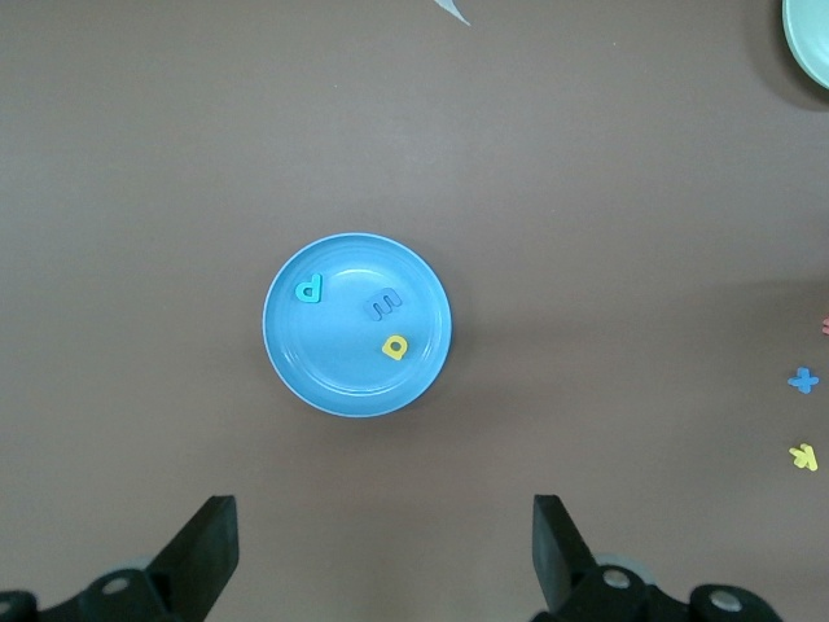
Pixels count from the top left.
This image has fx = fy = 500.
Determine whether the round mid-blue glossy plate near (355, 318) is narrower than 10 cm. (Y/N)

N

